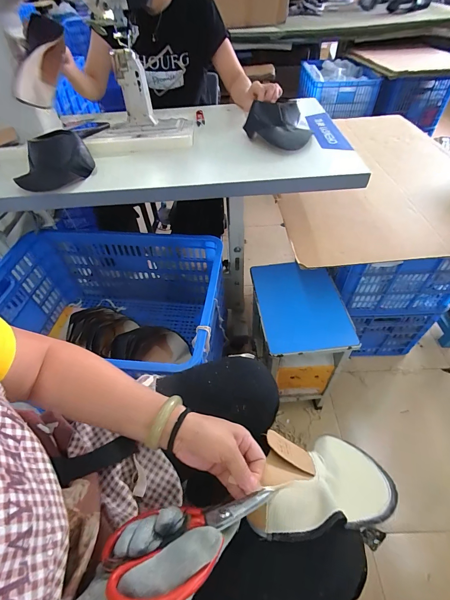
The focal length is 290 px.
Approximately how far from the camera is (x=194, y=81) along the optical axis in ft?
3.380

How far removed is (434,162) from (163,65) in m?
0.995

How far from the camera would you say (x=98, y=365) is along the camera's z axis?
377 millimetres

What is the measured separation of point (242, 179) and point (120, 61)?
0.470 metres

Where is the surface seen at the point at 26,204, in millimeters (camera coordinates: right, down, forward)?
(-464, -223, 682)

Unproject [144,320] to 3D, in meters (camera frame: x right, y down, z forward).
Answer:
(-0.284, 0.074, 1.027)

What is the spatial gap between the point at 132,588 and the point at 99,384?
19.9cm

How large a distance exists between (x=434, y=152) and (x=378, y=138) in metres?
0.194

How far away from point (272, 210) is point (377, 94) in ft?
2.895

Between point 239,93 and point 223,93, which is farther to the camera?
point 223,93

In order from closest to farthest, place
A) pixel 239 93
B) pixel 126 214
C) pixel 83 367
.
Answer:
pixel 83 367 → pixel 239 93 → pixel 126 214

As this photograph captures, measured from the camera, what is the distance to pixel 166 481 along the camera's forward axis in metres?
0.389

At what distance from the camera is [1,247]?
0.929 m

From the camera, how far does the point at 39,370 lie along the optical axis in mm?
353

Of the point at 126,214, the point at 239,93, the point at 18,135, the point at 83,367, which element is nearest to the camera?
the point at 83,367

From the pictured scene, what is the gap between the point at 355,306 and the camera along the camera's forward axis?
95.4 centimetres

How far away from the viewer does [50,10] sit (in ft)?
2.125

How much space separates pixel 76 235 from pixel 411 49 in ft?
7.912

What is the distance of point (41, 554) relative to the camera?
202 millimetres

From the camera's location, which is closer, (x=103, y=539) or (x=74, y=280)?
(x=103, y=539)

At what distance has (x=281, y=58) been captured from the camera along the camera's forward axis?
2.213 m

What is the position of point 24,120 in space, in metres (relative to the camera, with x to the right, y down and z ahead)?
(-0.529, -0.474, 0.767)

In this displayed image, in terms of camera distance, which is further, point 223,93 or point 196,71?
point 223,93
